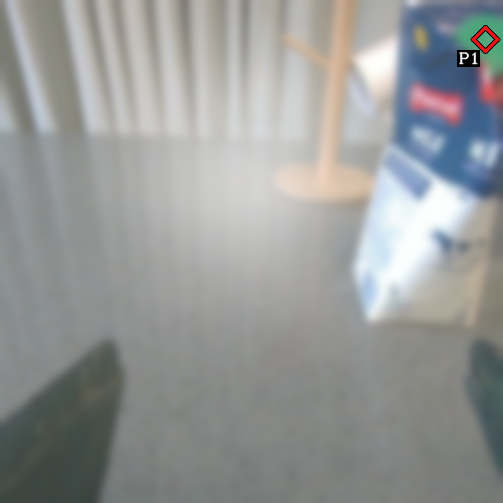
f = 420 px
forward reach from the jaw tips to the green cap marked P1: 164 mm
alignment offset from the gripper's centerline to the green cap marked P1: 113 mm to the right, 60 mm up
